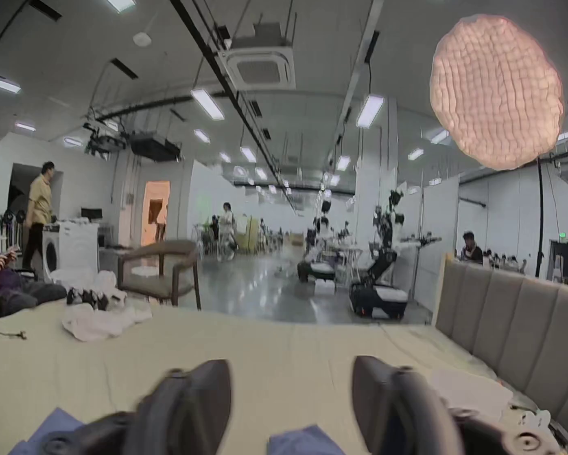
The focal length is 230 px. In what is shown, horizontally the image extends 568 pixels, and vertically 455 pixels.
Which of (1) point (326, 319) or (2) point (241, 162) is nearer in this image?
(1) point (326, 319)

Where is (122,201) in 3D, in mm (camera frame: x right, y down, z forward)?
(-5379, -1026, 6565)

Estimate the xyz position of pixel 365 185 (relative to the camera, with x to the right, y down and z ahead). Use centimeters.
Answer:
(219.2, -116.9, 599.3)

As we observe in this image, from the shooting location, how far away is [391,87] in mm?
5065

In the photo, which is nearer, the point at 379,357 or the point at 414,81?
the point at 379,357

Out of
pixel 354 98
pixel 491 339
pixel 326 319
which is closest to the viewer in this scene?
pixel 491 339

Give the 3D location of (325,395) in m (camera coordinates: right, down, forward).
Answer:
(0.105, 0.430, 0.481)

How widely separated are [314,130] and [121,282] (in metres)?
7.650

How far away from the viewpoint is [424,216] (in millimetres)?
3052

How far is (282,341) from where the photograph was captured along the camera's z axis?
0.799 m

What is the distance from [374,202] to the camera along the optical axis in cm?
588.8

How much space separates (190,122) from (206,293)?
659.7cm

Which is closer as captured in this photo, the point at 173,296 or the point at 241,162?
the point at 173,296

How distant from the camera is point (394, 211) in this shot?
2.514m

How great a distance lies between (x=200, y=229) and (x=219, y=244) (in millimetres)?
814

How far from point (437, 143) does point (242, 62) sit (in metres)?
6.822

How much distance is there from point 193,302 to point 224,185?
18.950 ft

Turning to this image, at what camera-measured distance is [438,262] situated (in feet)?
8.303

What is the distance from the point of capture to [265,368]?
1.974 feet

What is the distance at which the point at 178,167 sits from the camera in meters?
7.088

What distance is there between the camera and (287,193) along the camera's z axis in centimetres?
799.9

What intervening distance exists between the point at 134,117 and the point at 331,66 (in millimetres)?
6277

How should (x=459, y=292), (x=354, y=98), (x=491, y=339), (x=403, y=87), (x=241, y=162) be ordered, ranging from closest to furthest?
1. (x=491, y=339)
2. (x=459, y=292)
3. (x=403, y=87)
4. (x=354, y=98)
5. (x=241, y=162)
